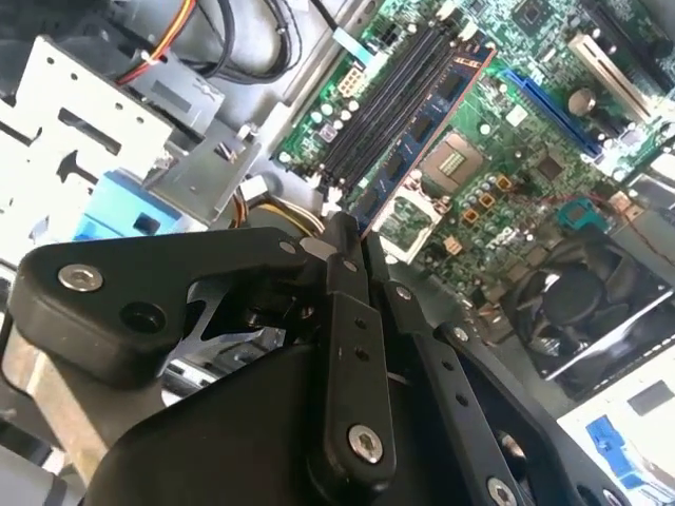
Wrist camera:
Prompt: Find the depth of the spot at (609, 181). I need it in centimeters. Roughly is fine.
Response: about 34 cm

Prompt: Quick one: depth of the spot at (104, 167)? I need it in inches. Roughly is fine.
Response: about 8 in

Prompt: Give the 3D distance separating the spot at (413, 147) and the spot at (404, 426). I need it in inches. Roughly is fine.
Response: about 4 in

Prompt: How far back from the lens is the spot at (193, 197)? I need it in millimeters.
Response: about 222 mm

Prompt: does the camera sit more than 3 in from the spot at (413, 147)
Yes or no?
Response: yes

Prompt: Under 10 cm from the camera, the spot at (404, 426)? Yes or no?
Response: yes

